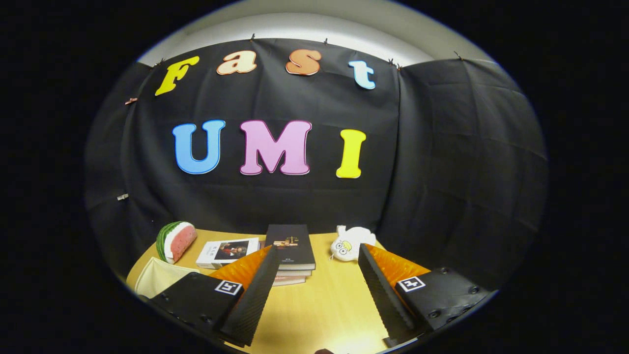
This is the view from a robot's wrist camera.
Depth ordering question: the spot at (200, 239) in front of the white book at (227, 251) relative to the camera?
No
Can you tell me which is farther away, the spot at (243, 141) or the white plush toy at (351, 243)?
The spot at (243, 141)
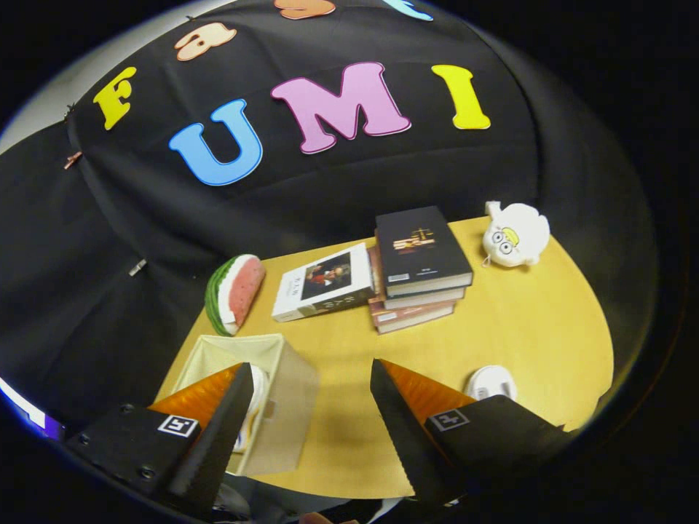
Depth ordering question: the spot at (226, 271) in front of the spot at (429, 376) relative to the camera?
No
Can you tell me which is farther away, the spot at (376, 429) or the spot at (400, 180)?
The spot at (400, 180)
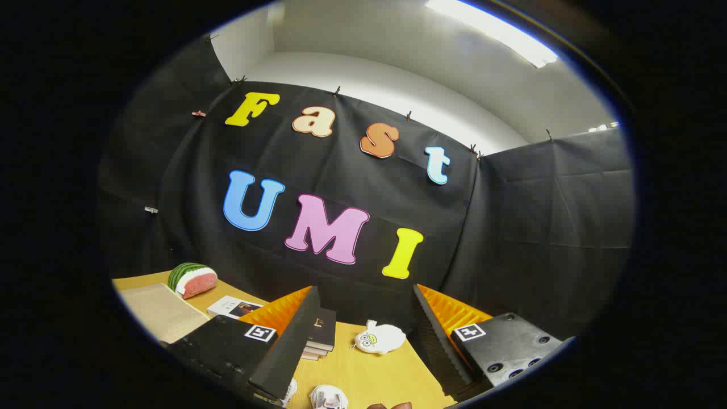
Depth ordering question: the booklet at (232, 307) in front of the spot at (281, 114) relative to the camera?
Yes
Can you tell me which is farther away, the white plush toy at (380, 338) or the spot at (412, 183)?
The spot at (412, 183)
